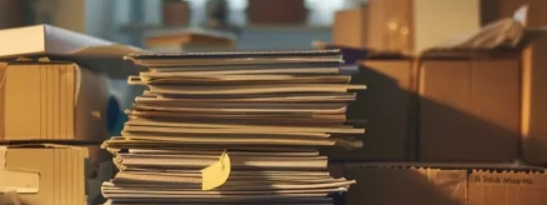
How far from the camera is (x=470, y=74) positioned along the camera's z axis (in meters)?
1.54

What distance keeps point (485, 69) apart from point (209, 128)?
55cm

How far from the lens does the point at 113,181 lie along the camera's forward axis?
4.43 ft

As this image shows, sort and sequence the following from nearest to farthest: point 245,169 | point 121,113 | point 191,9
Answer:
point 245,169, point 121,113, point 191,9

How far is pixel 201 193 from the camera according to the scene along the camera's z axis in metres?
1.34

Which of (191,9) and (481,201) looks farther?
(191,9)

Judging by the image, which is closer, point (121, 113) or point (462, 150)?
point (462, 150)

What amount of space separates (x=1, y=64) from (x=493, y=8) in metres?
1.26

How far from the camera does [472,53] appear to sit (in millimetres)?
1544

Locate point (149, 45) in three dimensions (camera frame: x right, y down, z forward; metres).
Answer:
(-0.38, -0.17, 2.55)

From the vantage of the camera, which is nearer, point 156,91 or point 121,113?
point 156,91

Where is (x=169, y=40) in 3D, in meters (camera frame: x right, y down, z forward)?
(-0.30, -0.18, 2.45)

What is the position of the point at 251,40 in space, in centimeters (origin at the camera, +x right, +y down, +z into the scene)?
(-7, -22, 289)

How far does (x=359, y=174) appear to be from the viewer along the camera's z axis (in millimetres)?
1385

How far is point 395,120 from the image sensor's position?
1.55 meters

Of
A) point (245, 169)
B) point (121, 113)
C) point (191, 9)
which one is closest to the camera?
point (245, 169)

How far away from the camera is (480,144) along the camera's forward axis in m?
1.53

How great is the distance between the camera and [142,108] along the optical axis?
1.37 meters

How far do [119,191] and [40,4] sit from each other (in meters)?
1.51

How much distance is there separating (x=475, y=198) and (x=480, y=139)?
0.67 ft

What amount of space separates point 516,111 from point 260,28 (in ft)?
4.51

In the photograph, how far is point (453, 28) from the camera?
2065mm

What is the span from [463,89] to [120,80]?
3.62 feet
